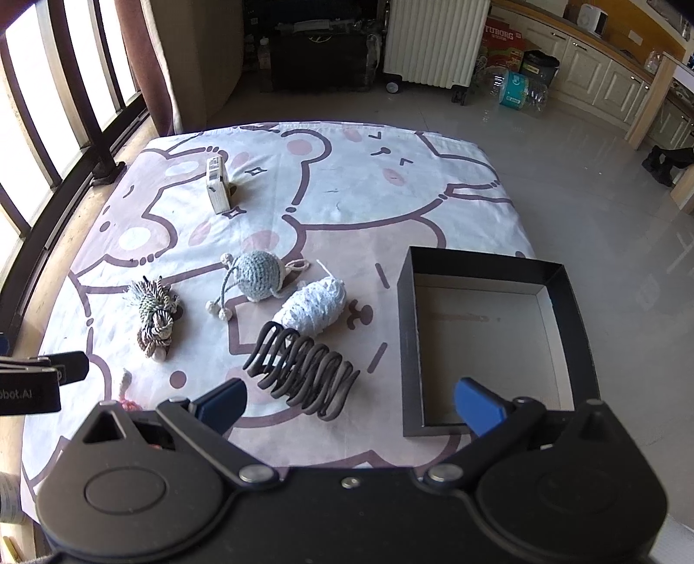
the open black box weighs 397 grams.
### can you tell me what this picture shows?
a robot gripper with blue-padded fingertips is over a cartoon-print sheet with a dark coil, a few yarn and rope items and an open black box on it, in a room with windows on the left and cabinets at the back.

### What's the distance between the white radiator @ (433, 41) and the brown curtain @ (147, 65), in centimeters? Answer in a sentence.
The straight-line distance between the white radiator @ (433, 41) and the brown curtain @ (147, 65) is 94.3 centimetres.

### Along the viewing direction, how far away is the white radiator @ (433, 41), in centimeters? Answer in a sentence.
The white radiator @ (433, 41) lies at roughly 85.3 centimetres from the camera.

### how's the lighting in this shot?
mostly daylight from the left, fairly clear

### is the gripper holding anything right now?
no, the jaws are open and there's nothing between them.

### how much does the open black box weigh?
it weighs 397 grams.

